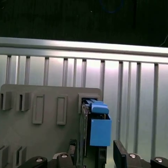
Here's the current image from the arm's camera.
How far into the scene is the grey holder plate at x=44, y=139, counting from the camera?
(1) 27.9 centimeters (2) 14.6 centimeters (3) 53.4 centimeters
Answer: (1)
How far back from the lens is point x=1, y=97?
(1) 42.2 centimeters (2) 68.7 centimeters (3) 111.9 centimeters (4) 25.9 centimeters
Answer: (4)
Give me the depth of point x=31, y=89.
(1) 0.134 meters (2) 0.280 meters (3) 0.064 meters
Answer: (2)
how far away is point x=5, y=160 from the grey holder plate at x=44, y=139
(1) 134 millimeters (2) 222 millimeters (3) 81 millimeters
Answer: (3)
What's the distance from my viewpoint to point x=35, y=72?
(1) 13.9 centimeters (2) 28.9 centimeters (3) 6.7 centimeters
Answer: (2)
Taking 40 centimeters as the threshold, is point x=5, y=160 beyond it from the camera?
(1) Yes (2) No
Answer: (2)
